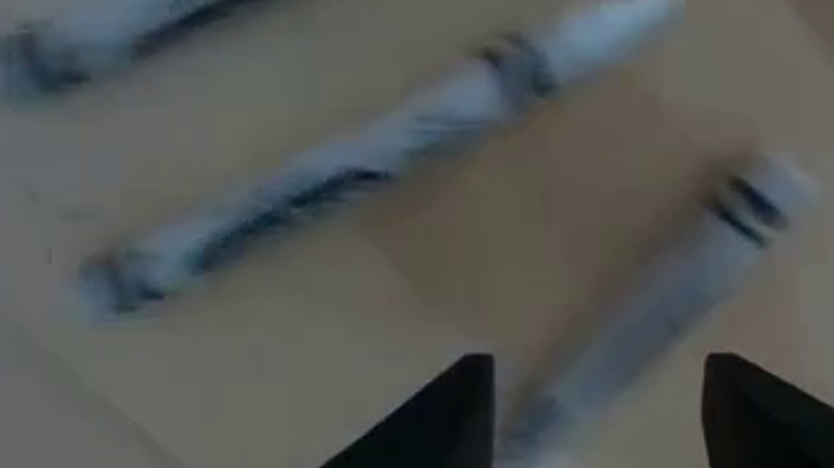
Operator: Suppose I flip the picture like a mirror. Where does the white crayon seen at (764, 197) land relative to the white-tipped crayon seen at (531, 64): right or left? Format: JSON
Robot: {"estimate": "left"}
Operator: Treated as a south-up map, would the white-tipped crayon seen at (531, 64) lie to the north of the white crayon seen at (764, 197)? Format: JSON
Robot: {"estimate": "no"}
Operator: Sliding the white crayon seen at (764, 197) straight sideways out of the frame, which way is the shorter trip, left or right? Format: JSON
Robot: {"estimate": "right"}
